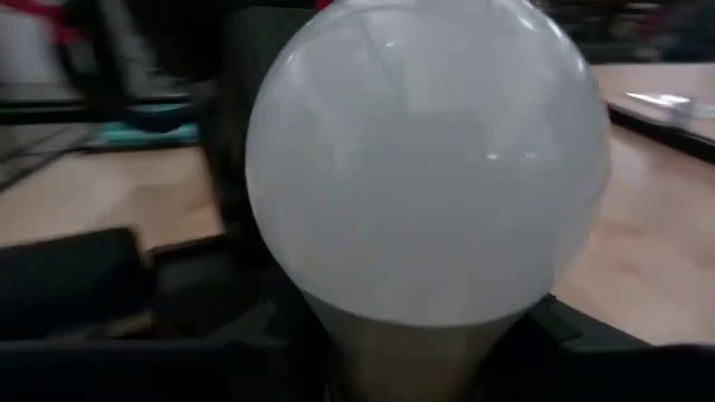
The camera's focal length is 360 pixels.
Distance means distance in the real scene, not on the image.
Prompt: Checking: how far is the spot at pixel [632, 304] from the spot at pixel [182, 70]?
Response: 25.2 cm

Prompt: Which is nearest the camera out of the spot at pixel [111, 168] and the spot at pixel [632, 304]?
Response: The spot at pixel [632, 304]

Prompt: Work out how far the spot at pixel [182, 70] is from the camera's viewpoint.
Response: 14.6 cm

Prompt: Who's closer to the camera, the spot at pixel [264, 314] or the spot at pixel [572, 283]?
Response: The spot at pixel [264, 314]

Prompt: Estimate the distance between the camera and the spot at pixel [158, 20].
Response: 14.3 cm

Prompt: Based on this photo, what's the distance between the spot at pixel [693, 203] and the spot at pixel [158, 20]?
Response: 38.8 cm

